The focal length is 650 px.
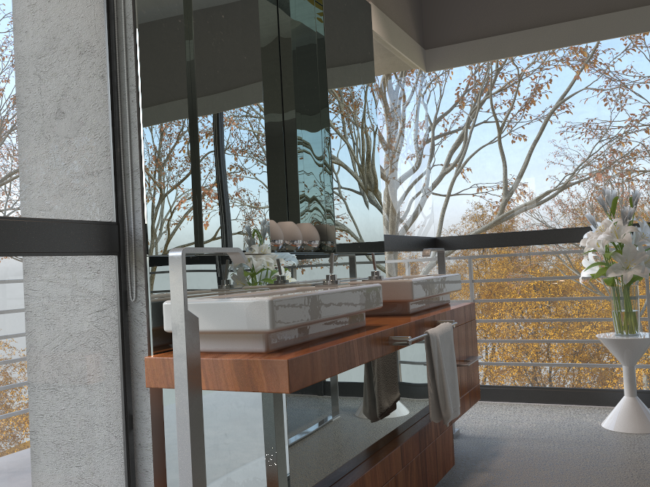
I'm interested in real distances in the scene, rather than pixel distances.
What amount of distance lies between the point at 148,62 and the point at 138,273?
608mm

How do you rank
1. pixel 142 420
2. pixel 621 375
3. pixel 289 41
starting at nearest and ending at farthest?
pixel 142 420 → pixel 289 41 → pixel 621 375

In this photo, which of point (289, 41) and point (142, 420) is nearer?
point (142, 420)

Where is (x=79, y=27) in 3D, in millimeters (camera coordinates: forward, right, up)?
(5898, -2204, 1946)

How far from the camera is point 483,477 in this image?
2.70m

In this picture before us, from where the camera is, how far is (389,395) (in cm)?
225

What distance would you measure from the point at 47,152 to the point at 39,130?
0.45 meters

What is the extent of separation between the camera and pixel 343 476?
1.90 metres

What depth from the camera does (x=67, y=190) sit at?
5.75 meters

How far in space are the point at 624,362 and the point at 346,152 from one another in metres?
1.83

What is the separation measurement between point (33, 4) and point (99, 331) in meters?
2.91

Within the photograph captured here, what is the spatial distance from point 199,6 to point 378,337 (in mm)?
1201

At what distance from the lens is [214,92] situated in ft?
6.95

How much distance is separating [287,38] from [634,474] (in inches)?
95.0

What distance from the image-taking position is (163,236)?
188 centimetres

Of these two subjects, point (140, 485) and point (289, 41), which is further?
point (289, 41)

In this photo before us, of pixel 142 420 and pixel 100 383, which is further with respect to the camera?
pixel 100 383

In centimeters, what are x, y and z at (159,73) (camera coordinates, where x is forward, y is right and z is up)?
(191, -49, 50)

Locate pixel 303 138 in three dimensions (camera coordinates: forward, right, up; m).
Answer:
(2.94, -0.10, 0.48)

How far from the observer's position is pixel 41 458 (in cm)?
502

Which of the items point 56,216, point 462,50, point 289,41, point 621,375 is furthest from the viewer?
point 621,375

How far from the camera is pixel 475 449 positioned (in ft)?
10.2

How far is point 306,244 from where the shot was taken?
2767mm
